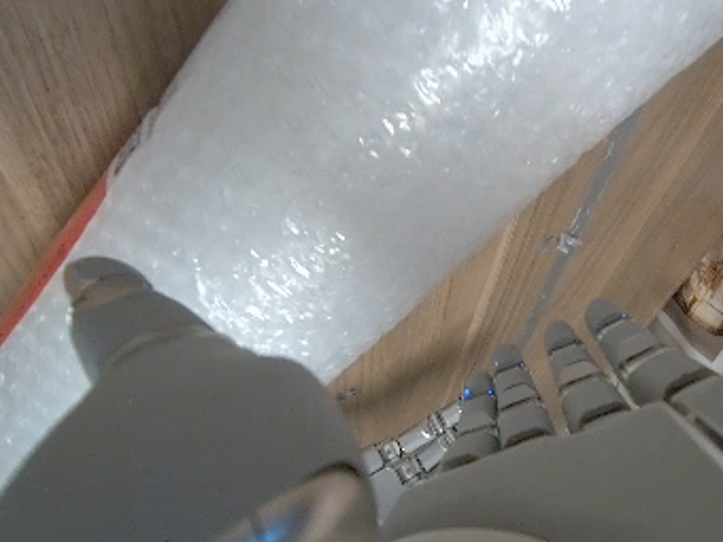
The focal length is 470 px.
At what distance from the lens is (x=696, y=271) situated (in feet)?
1.844

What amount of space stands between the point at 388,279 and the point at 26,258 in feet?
0.635

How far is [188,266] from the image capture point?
0.587 ft

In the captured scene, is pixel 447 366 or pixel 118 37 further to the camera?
pixel 447 366

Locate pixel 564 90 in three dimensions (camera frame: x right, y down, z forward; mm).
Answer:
(65, -53, 146)

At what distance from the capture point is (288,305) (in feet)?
0.592

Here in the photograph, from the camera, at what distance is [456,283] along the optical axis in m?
0.404

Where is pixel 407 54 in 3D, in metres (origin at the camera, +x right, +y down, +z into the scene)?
(0.015, -0.057, 0.144)

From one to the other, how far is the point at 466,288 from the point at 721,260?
0.376 metres

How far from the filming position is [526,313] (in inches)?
19.02

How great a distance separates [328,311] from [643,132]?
0.994ft

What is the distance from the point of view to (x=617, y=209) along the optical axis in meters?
0.404

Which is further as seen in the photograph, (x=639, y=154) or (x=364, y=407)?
(x=364, y=407)

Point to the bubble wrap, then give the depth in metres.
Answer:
(432,115), 0.148 metres

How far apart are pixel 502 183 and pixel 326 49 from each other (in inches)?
2.69

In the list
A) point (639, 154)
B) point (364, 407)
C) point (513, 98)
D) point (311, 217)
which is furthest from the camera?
point (364, 407)

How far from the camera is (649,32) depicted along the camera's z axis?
0.138 metres

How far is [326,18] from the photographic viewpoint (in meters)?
0.149
